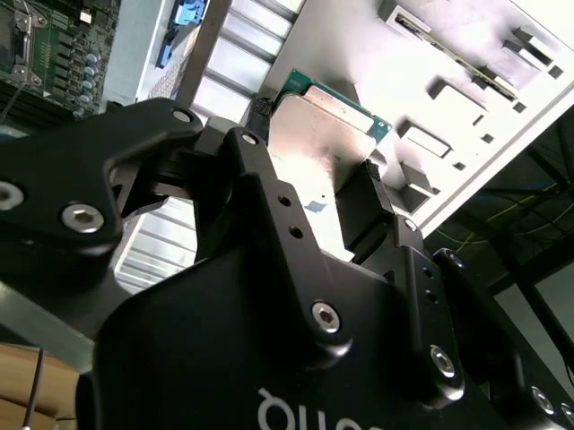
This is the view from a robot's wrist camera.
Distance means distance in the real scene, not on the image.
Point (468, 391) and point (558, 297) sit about 1444 mm from each other.
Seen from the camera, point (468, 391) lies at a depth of 82 mm.
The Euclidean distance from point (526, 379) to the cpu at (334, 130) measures 101 mm.
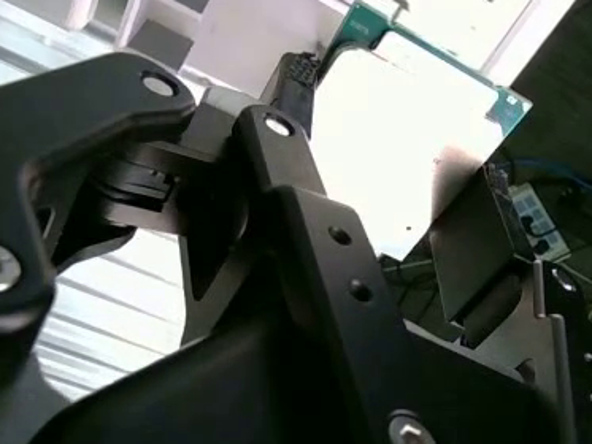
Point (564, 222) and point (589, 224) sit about 54 mm from each other.
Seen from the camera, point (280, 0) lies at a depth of 334 mm.
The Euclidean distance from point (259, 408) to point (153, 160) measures 50 mm.
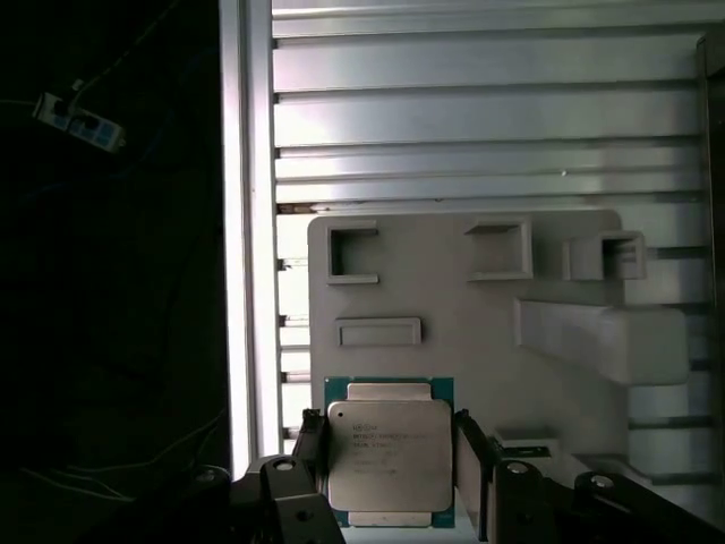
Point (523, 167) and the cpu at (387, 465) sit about 243 mm from each other.
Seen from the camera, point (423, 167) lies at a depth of 317 mm.
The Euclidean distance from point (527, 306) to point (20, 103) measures 1405 mm.
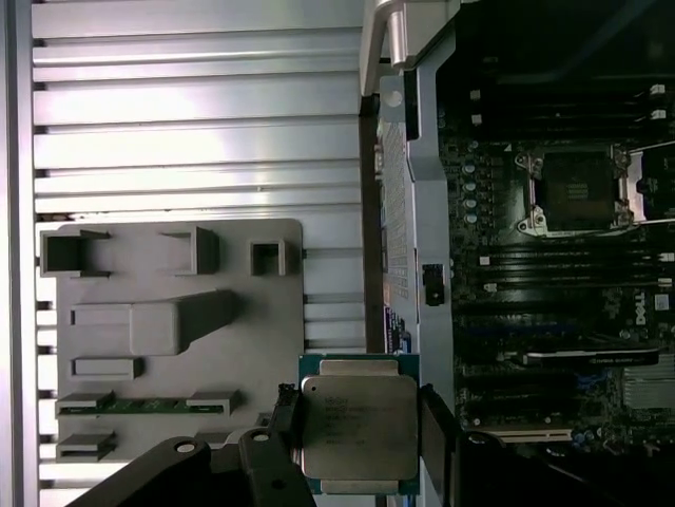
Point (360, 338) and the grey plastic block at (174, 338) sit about 180 mm from each other.
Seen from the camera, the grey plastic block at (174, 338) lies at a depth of 224 mm.
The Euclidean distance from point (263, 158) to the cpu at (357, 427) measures 275 mm.
